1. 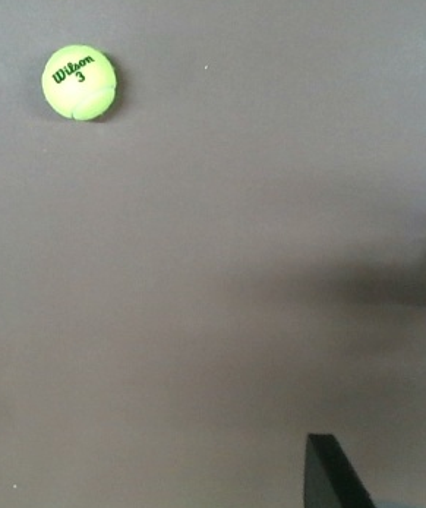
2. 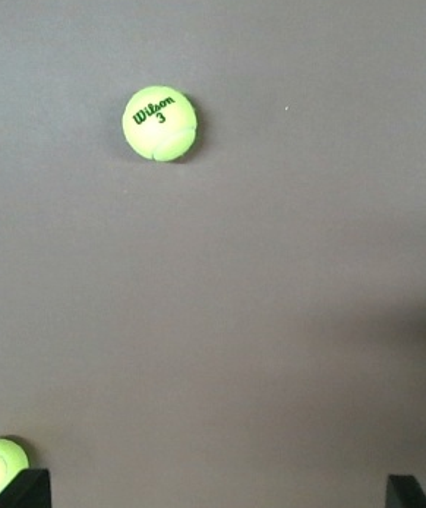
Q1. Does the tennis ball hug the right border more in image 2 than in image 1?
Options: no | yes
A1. yes

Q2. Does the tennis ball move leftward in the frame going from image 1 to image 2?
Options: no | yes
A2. no

